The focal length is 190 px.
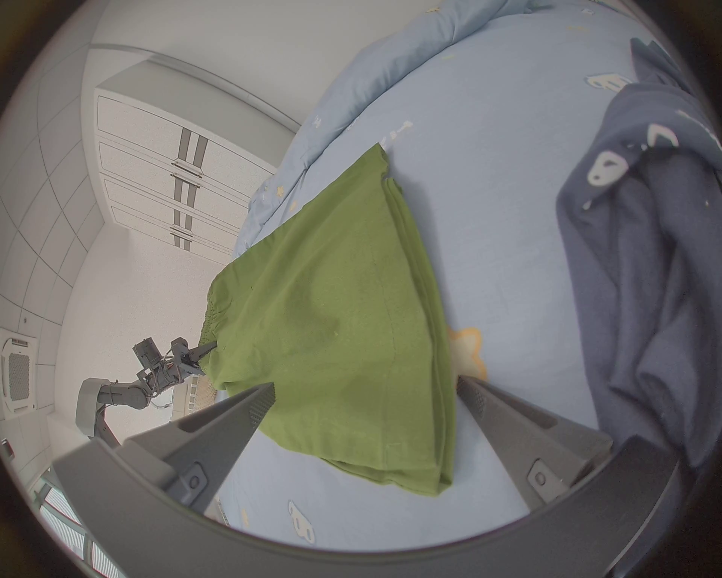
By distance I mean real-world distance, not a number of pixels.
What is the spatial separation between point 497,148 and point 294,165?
533 millimetres

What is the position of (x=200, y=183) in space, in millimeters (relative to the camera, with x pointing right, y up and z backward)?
(-1077, 718, -992)

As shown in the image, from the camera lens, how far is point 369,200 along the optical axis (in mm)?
125

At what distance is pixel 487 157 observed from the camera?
0.294ft

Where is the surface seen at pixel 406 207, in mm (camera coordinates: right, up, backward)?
(27, 49, -110)

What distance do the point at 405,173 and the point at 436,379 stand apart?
0.485 ft

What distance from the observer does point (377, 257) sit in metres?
0.106

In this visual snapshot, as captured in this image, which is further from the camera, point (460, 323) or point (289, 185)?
point (289, 185)

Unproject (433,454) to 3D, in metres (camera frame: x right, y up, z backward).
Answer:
(0.028, -0.062, -0.058)

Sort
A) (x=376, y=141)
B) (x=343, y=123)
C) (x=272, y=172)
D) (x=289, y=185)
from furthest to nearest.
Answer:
(x=272, y=172) → (x=289, y=185) → (x=343, y=123) → (x=376, y=141)

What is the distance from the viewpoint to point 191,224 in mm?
1339

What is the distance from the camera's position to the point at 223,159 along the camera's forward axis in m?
0.867

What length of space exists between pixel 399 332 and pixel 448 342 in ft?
0.072

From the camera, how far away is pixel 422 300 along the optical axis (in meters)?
0.087

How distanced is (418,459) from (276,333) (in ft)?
0.433

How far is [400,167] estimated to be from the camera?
150 mm

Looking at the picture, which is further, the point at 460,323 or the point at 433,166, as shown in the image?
the point at 433,166

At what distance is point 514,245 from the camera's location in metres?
0.069

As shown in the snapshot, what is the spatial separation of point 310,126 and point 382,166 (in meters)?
0.410

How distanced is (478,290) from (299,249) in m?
0.170

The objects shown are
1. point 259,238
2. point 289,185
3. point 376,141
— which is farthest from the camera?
point 259,238

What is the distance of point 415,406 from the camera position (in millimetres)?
67

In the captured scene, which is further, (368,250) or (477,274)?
(368,250)
